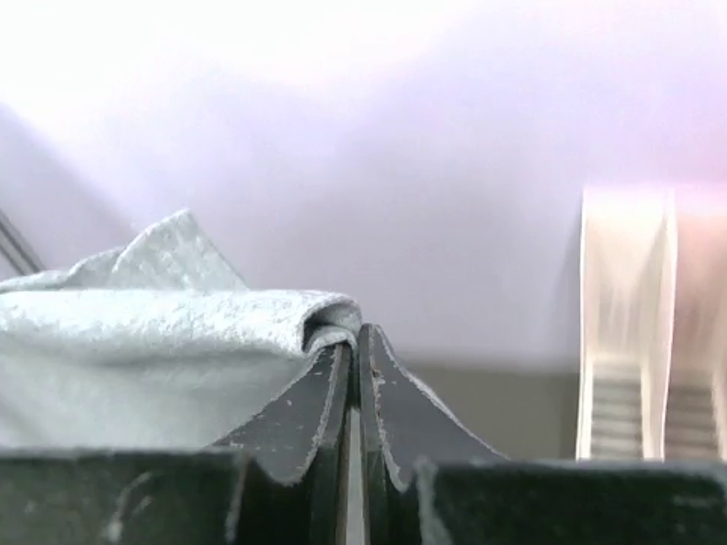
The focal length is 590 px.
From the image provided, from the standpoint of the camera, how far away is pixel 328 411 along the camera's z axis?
0.091 meters

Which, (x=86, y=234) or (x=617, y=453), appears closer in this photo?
(x=617, y=453)

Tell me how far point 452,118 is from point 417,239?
0.575 ft

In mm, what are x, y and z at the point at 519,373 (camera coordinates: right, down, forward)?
(209, 136, 796)

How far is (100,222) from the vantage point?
873 millimetres

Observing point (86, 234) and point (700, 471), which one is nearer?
point (700, 471)

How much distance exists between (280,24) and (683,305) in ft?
1.802

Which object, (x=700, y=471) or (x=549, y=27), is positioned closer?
(x=700, y=471)

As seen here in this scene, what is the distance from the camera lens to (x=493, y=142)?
1.979ft

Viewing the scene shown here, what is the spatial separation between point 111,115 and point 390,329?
467 mm

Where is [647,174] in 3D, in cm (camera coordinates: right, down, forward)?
(28.4, -9.8, 58.2)

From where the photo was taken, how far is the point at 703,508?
0.105 feet

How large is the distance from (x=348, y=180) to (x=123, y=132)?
29.0cm

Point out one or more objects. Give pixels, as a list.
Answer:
- shirt [115,328]

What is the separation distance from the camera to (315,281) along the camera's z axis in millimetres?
833

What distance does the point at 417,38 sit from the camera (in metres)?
0.546

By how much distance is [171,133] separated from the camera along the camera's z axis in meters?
0.709

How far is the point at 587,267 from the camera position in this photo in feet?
2.129
